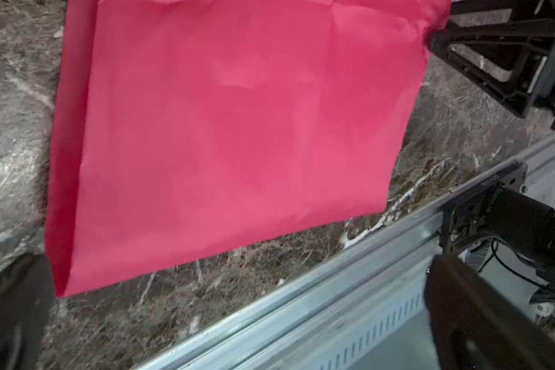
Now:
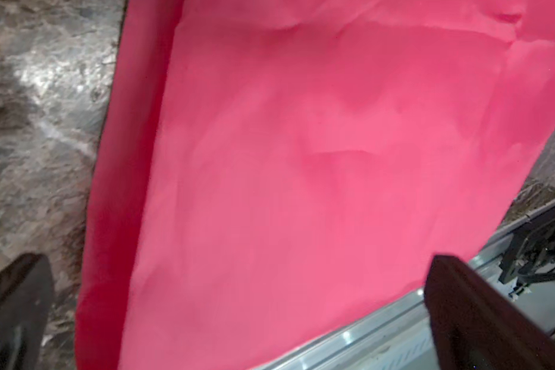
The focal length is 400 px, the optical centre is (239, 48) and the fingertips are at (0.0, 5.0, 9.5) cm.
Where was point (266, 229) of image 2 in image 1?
[180, 150]
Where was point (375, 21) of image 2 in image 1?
out of view
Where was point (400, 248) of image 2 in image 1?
[289, 165]
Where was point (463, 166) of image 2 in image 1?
[322, 99]
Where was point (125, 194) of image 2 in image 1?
[74, 133]
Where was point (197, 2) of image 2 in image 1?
out of view
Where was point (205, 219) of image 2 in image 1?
[132, 137]
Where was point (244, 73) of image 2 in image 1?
[145, 33]
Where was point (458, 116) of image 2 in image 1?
[308, 59]
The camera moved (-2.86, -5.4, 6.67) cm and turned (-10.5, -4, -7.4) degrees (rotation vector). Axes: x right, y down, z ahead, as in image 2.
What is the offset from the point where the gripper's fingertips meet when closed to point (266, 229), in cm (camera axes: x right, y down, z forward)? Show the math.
In image 1: (180, 150)
Lens distortion: small
Corrected for the turn = (180, 150) rotated by (10.5, 4, 7.4) degrees = (202, 68)
Disparity in y = 68 - 229 = -161 px
Pixels from centre = 68 - 48 = 20 px
Depth = (focal length × move down - pixels from centre × move ahead) / disparity = (400 × (-5.4) - 20 × 6.67) / (-161) = (-2160 - 133.4) / (-161) = -2293.4 / (-161) = 14.2 cm
Right of the camera ≈ 1.0 cm
Down from the camera ≈ 6.0 cm
From the fingertips = (right, down, depth) - fingertips = (1.0, 6.0, 14.2) - (0.0, 5.0, 9.5) = (1.0, 1.0, 4.7) cm
Between the fingers? no
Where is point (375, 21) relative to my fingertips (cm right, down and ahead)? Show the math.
In image 1: out of view, so can't triangulate
Depth by eye ≈ 13.4 cm
Right of the camera = (x - centre x) × depth / focal length = (375 - 239) × 13.4 / 400 = 4.6 cm
Down from the camera = (y - centre y) × depth / focal length = (21 - 48) × 13.4 / 400 = -0.9 cm
From the fingertips = (right, down, depth) - fingertips = (4.6, -0.9, 13.4) - (0.0, 5.0, 9.5) = (4.6, -5.9, 3.9) cm
Between the fingers? no
